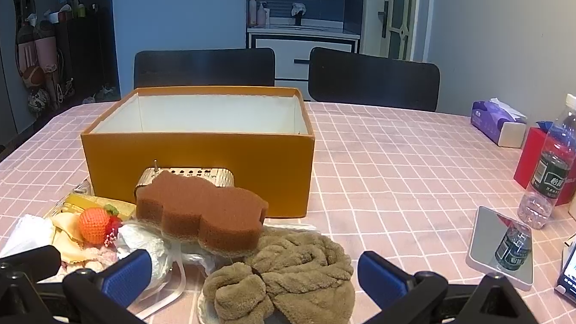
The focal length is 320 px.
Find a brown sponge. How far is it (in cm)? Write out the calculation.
Pixel: (186, 208)
Edge pixels: (136, 196), (261, 229)
Apparent size = √((261 − 136)² + (229 − 196)²) = 129 px
Physical size ≈ 11.7 cm
Depth = focal length × physical size ÷ apparent size = 320 × 11.7 ÷ 129 = 29.0 cm
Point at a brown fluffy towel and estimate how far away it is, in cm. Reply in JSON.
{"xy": [299, 273], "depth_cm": 25.6}
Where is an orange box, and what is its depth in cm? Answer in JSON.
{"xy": [271, 163], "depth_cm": 36.9}
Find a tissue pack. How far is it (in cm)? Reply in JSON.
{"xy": [504, 128], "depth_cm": 61.3}
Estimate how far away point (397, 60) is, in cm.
85.5
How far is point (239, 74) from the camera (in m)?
0.861
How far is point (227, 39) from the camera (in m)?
1.935
